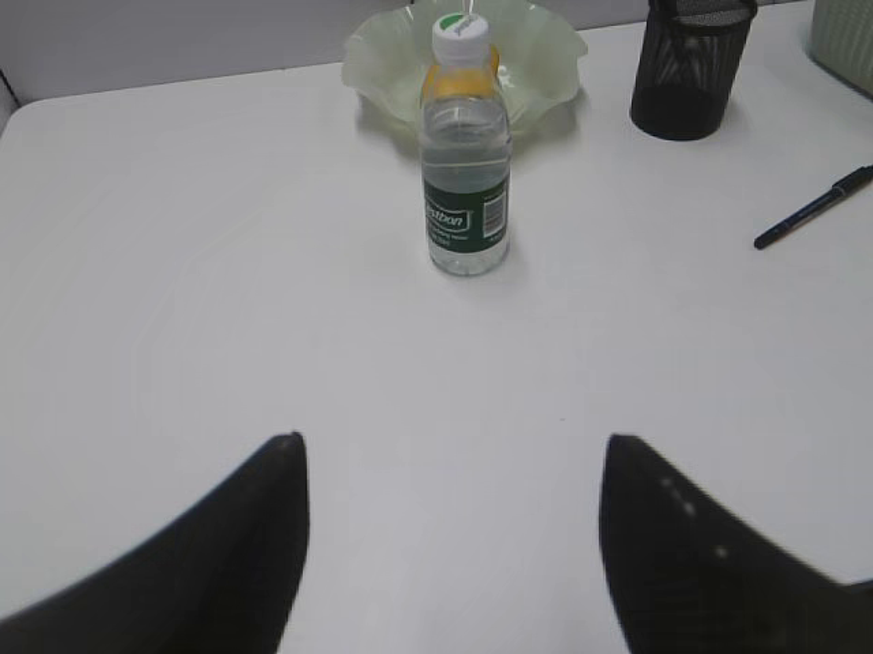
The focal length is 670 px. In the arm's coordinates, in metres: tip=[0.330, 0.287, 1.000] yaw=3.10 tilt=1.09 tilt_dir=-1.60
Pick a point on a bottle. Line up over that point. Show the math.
Bottle: at (465, 139)
Where the gripper would land: below the image
Gap right in the image ≈ 0.009 m
Gap up in the image ≈ 0.283 m
Image right, in the arm's axes = (cos(yaw), sin(yaw)) = (cos(3.10), sin(3.10)) = (-0.999, 0.042)
Image up, in the arm's axes = (-sin(yaw), cos(yaw)) = (-0.042, -0.999)
Move = gap right * image right + gap up * image up = 0.009 * (-0.999, 0.042) + 0.283 * (-0.042, -0.999) = (-0.021, -0.282) m
Target = tip + move = (0.330, 0.287) + (-0.021, -0.282) = (0.309, 0.005) m
Length of the move = sqrt((-0.021)^2 + (-0.282)^2) = 0.283 m
Lined up already (within 0.02 m)? 0.283 >= 0.02, so no
